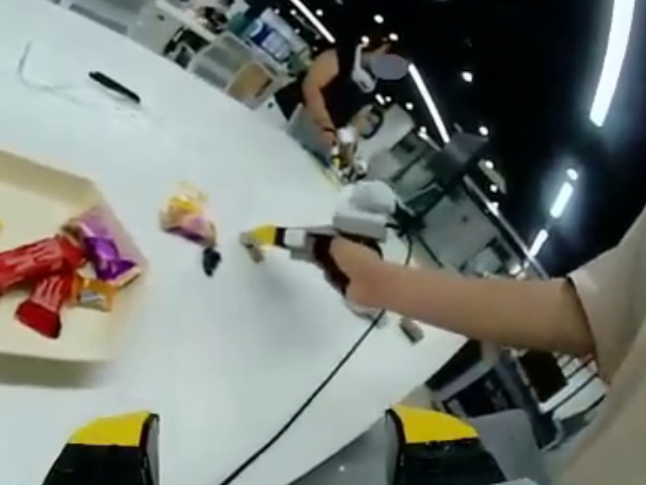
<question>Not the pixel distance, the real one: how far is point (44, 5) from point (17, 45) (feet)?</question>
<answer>1.3</answer>
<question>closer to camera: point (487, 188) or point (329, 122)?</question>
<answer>point (329, 122)</answer>
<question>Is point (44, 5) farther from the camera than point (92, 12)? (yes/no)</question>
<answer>no</answer>
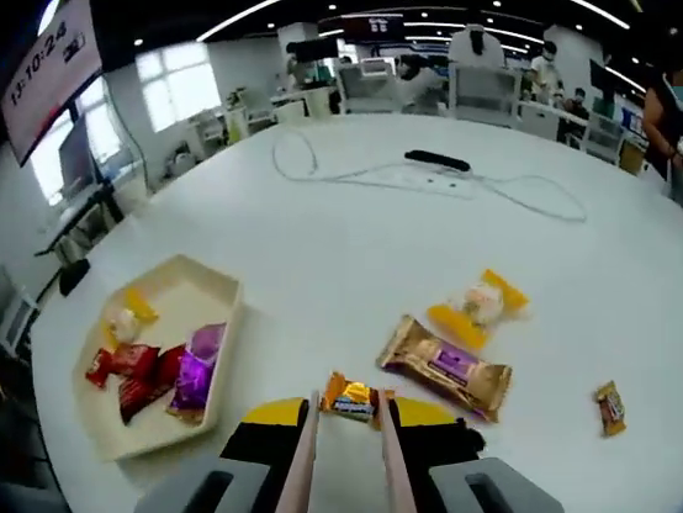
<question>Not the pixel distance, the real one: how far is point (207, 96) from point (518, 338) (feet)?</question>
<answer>18.4</answer>
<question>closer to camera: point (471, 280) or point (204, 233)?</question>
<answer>point (471, 280)</answer>
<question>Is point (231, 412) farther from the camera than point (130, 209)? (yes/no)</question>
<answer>no</answer>
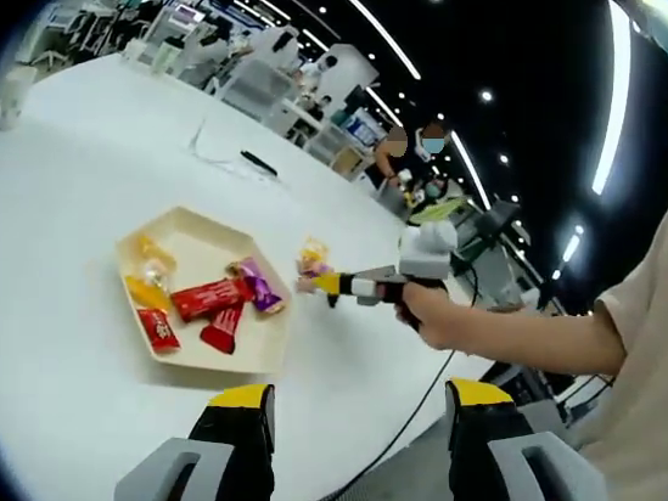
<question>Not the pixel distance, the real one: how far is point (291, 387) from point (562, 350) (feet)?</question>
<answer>1.1</answer>
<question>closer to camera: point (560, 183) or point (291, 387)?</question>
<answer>point (291, 387)</answer>
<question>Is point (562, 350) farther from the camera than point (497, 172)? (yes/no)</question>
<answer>no</answer>
